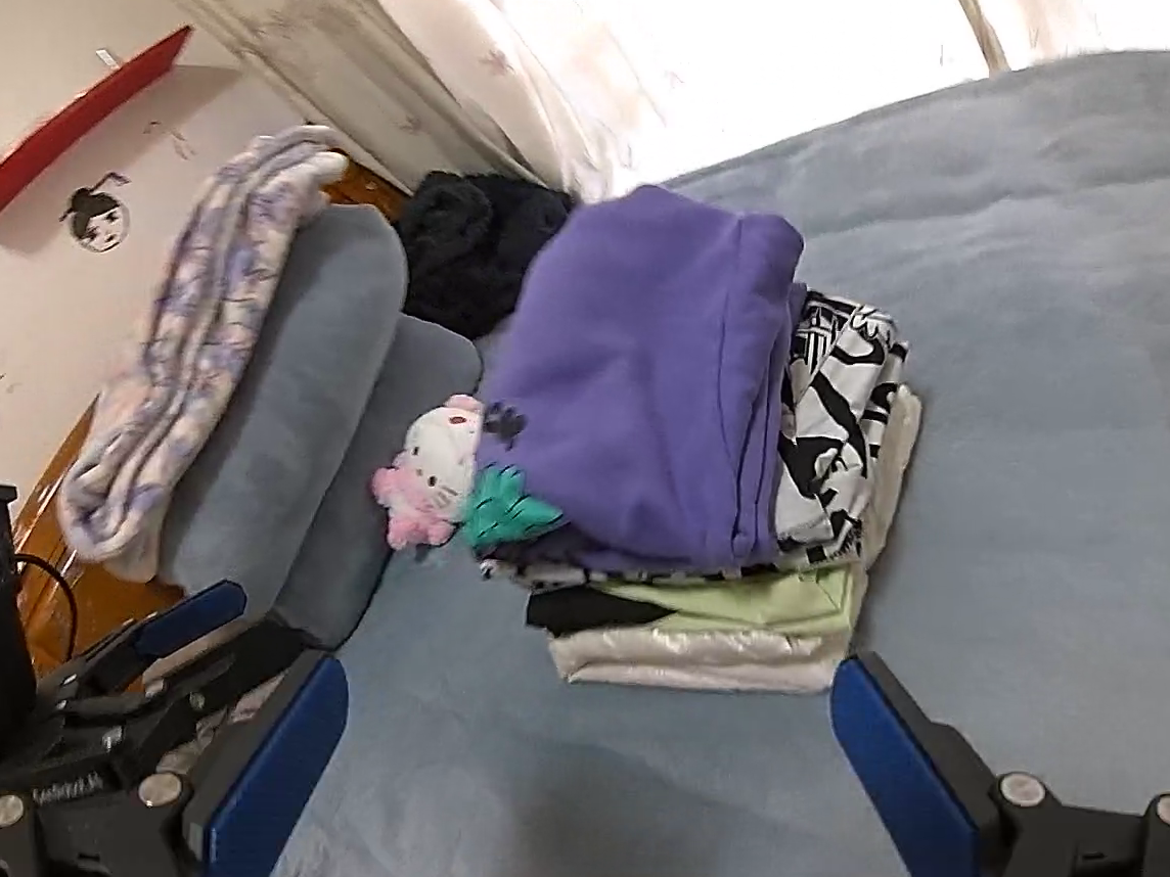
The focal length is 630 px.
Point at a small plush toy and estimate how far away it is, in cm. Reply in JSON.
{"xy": [424, 489], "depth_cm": 79.9}
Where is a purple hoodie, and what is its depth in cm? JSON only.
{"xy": [629, 391], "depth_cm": 39.5}
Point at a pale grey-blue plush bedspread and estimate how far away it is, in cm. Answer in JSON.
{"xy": [1067, 511], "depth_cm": 28.4}
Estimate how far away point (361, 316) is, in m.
0.842
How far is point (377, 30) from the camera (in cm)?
104.4
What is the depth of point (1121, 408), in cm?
28.6
